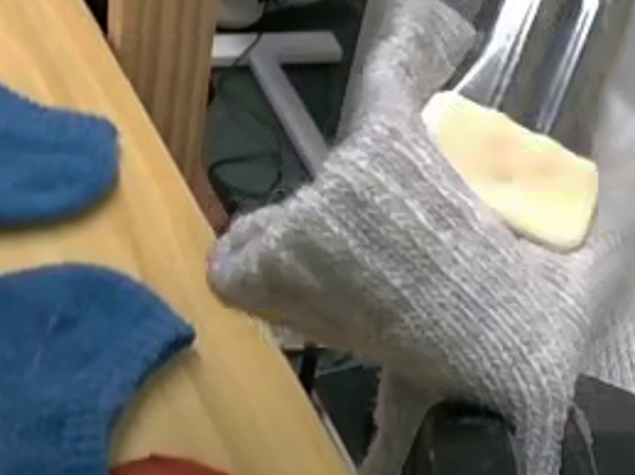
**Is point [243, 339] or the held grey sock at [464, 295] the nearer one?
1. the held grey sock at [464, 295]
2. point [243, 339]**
1.

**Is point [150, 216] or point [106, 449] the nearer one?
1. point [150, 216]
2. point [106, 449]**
2.

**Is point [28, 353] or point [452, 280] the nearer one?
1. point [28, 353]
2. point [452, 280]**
2.

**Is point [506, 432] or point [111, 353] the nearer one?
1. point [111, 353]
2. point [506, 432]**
2.

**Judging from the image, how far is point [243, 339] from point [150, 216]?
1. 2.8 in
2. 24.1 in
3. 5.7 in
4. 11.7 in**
1.

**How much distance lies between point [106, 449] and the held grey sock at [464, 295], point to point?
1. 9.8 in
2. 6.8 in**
1.

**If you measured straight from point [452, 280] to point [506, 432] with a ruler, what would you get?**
0.6 in.

